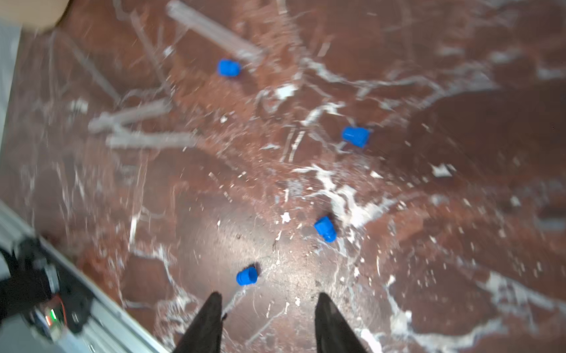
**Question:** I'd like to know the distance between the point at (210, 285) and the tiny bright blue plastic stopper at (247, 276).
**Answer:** 2.3 in

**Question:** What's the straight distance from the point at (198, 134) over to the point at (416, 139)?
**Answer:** 9.0 in

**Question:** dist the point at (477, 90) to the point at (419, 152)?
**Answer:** 2.5 in

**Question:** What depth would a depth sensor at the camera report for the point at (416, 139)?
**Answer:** 8.2 in

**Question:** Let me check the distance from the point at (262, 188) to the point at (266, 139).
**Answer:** 2.0 in

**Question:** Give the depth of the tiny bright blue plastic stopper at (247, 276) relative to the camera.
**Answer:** 9.4 in

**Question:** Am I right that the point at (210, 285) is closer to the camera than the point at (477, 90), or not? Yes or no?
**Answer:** no

